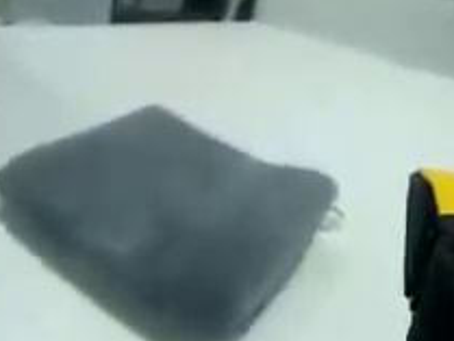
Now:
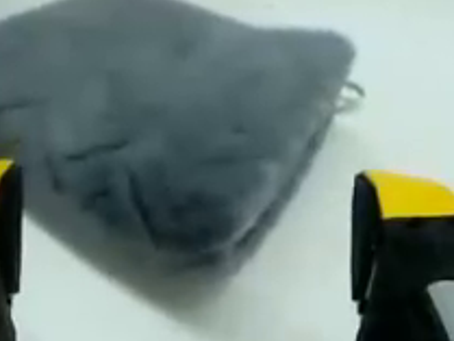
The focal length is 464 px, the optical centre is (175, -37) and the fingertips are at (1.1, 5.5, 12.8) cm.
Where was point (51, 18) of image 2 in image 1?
[93, 137]
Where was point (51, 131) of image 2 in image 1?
[100, 233]
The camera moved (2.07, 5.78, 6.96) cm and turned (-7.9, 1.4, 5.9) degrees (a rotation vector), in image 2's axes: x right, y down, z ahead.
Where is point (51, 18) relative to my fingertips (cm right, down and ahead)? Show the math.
Match in image 1: (93, 137)
Lens distortion: too large to triangulate
Estimated depth ≈ 26.8 cm
Right of the camera ≈ -7.4 cm
Down from the camera ≈ 3.3 cm
From the fingertips = (right, down, depth) - fingertips = (-7.4, 3.3, 26.8) - (1.1, 5.5, 12.8) = (-8.5, -2.2, 14.0) cm
Would closing now pinch that exact spot? no
